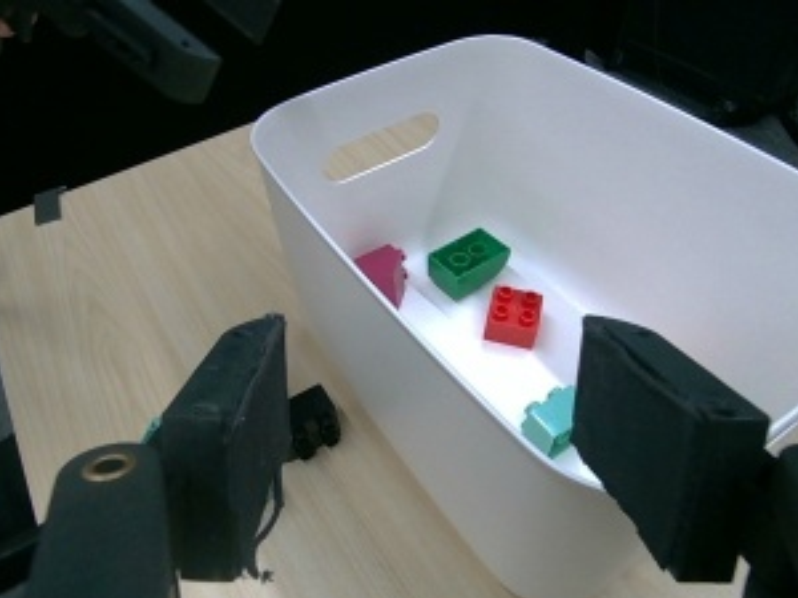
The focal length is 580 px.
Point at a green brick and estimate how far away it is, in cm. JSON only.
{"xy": [466, 261], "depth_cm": 38.9}
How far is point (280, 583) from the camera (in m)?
0.286
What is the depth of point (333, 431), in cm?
32.2
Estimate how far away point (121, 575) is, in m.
0.052
